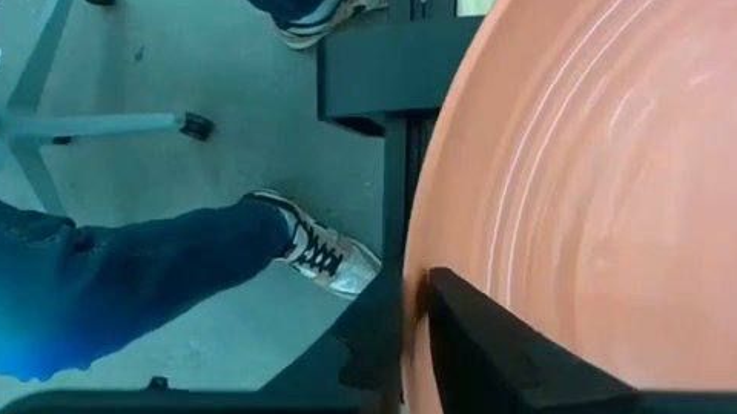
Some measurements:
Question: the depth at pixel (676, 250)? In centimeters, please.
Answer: roughly 11.6 cm

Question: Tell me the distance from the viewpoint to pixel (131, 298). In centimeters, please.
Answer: roughly 47.9 cm

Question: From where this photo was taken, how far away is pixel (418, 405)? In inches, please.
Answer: roughly 4.0 in

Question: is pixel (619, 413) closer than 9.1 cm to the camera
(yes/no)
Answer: yes

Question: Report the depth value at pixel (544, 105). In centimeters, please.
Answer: roughly 11.0 cm

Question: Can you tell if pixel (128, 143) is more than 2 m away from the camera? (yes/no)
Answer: no

